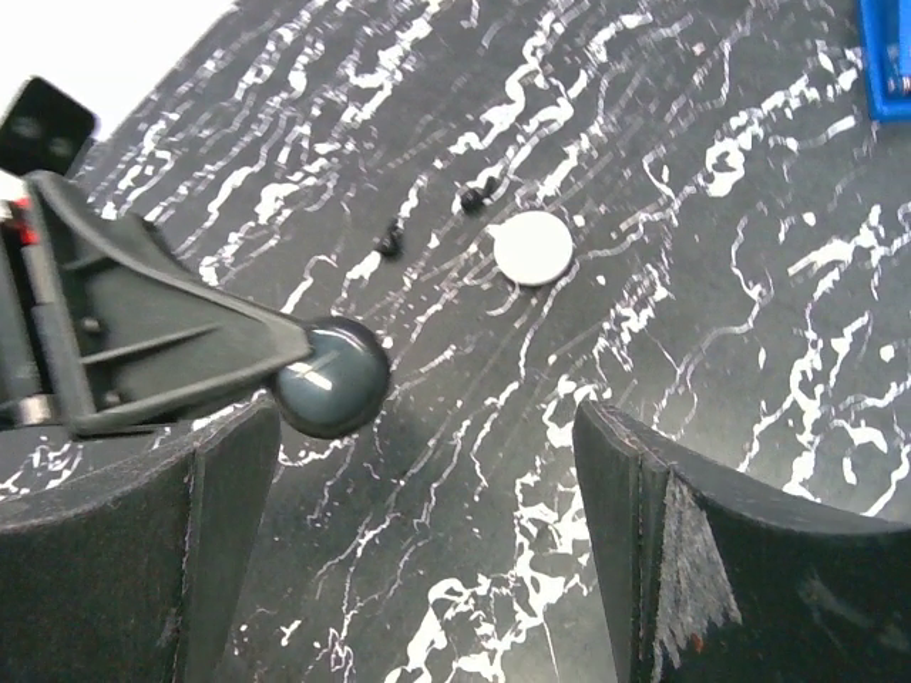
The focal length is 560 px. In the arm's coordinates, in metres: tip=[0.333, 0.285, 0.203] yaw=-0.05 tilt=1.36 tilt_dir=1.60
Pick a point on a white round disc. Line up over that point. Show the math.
White round disc: at (533, 245)
Spot straight below the gripper: (542, 520)
Gap right in the image ≈ 0.011 m
Gap up in the image ≈ 0.168 m
Image right, in the arm's axes = (cos(yaw), sin(yaw)) = (cos(-0.05), sin(-0.05)) = (0.999, -0.050)
Image up, in the arm's axes = (-sin(yaw), cos(yaw)) = (0.050, 0.999)
Move = gap right × image right + gap up × image up = 0.011 × (0.999, -0.050) + 0.168 × (0.050, 0.999) = (0.019, 0.167) m
Target = tip + move = (0.333, 0.285) + (0.019, 0.167) = (0.352, 0.452) m
Length of the move = √(0.019² + 0.167²) = 0.168 m
Lined up to begin with (within 0.02 m)? 0.168 ≥ 0.02, so no
